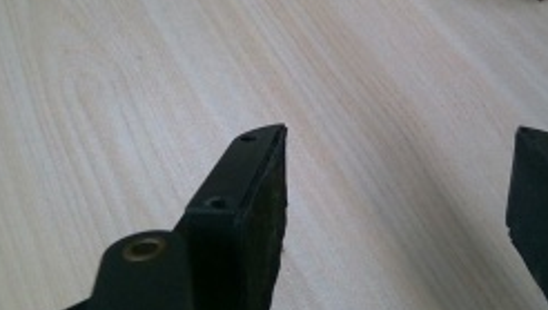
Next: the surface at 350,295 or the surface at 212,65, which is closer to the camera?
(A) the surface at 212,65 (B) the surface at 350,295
B

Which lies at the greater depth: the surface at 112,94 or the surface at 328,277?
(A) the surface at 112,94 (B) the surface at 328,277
A

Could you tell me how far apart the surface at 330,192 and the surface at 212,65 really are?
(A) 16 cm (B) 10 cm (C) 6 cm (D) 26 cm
C

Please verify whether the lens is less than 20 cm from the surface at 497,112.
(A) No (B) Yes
B

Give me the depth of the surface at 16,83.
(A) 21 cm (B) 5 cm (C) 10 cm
A

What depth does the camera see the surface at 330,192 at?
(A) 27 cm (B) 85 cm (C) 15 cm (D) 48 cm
C

